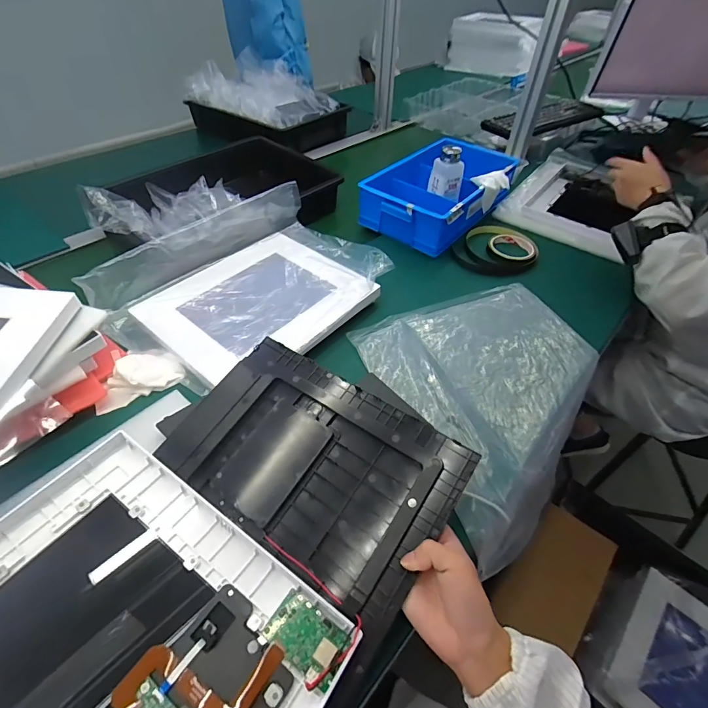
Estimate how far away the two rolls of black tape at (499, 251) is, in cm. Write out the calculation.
Opposite edges: (452, 245), (536, 262)
Physical size ≈ 17.1 cm
Size in pixels = √((536 − 452)² + (262 − 245)²) = 86 px
Focal length ≈ 390 px
Depth = focal length × physical size / size in pixels = 390 × 17.1 / 86 = 77.5 cm
